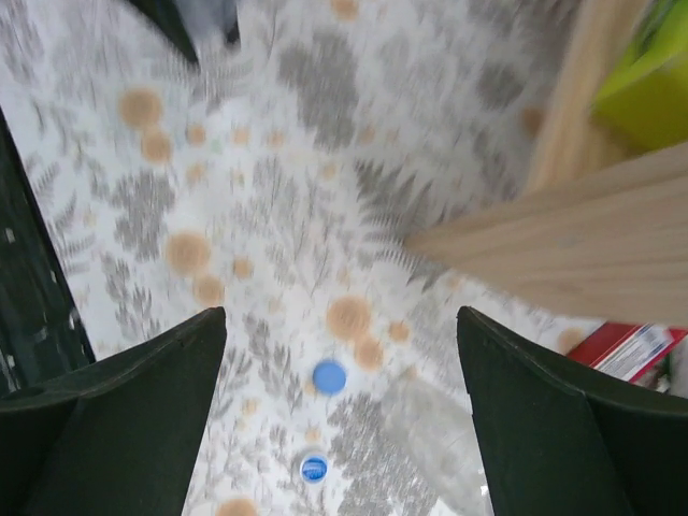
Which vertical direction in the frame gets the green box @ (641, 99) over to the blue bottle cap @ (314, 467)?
down
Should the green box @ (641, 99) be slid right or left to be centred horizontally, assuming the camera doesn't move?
left
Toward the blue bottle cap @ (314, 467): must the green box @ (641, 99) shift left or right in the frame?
left
